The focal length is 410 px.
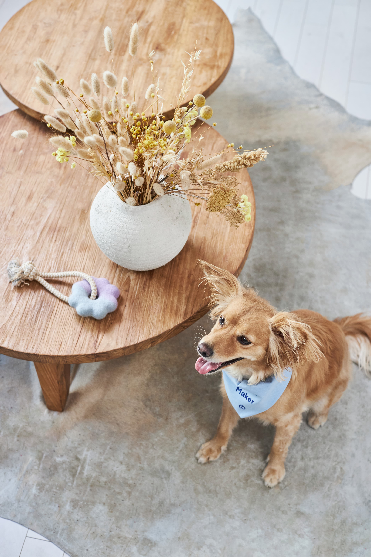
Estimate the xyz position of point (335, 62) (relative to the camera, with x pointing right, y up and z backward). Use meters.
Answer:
(1.12, 1.61, -3.08)

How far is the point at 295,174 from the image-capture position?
2553mm

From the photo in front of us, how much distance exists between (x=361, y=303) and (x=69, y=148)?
169 cm

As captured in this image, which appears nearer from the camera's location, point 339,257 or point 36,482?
point 36,482

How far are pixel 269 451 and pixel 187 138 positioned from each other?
4.32ft

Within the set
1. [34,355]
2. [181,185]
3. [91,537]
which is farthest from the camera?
[91,537]

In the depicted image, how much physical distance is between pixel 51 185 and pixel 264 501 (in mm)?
1467

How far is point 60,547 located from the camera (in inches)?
58.1

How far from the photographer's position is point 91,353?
122 centimetres

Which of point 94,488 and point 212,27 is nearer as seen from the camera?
point 94,488

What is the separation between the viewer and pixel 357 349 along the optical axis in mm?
1668

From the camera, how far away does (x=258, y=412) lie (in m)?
1.37

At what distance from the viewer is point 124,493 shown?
1.60 metres

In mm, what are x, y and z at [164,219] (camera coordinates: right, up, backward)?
(-62, 170, -1196)

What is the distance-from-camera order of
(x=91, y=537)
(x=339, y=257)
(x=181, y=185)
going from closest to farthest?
(x=181, y=185)
(x=91, y=537)
(x=339, y=257)

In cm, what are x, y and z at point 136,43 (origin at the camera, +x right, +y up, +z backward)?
(-11, 54, -96)

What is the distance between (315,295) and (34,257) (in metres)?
1.40

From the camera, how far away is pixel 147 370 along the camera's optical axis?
1885 millimetres

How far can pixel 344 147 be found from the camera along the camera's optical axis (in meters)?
2.66

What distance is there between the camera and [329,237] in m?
2.33

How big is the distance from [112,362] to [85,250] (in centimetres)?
68

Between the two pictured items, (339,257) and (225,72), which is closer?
(225,72)

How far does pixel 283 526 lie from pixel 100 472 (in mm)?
731
